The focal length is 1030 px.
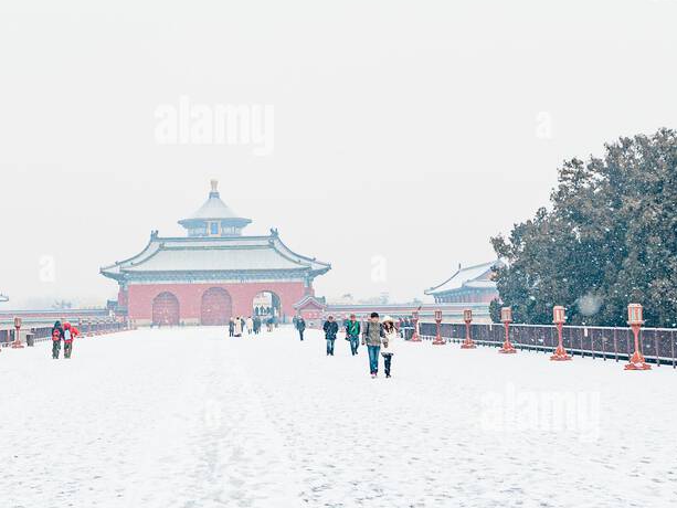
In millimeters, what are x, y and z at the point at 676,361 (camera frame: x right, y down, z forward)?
(9054, 2858, 29650)

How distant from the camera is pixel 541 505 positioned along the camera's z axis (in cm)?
880

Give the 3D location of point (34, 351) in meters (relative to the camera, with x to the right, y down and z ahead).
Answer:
(-14.62, 4.74, 49.01)

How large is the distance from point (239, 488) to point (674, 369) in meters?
21.8

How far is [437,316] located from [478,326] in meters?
9.60

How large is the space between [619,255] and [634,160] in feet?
13.4

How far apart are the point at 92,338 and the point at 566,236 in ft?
113

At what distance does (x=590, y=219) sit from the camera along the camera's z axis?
4600 centimetres

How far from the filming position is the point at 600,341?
35347 mm

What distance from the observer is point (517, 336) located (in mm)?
44985

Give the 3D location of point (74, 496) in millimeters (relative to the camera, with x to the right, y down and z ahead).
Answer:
(-2316, 2125, 9037)

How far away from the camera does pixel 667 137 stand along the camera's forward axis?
138ft

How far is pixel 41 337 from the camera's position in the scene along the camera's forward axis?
6433 centimetres

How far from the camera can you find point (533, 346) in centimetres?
4224

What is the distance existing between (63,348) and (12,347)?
11.9m

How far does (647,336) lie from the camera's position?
103ft

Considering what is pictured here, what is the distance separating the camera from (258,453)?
12.2 meters
